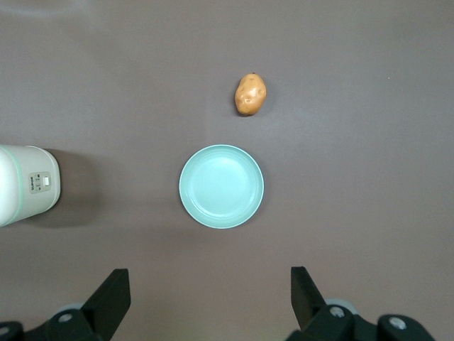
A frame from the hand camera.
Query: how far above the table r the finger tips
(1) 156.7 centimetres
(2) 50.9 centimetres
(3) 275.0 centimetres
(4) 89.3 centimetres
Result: (2) 50.9 centimetres
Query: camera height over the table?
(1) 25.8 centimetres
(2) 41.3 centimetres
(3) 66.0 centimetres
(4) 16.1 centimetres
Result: (3) 66.0 centimetres
